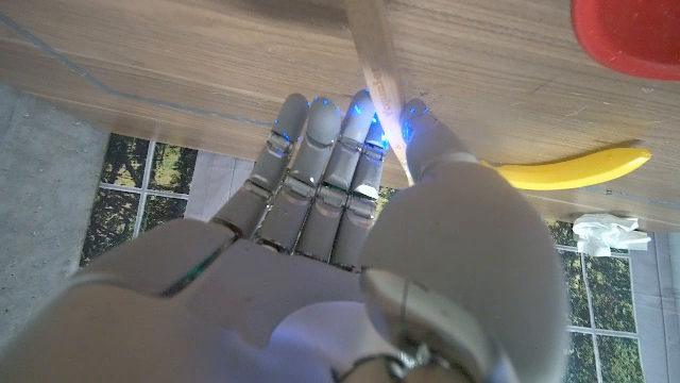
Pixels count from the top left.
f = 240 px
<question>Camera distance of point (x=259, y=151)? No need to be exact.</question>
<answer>Looks like 54 cm.</answer>
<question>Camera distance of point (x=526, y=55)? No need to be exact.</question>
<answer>Looks like 18 cm.</answer>
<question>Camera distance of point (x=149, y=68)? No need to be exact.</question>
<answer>Looks like 29 cm.</answer>
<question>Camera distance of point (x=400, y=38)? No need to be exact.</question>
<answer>Looks like 19 cm.</answer>
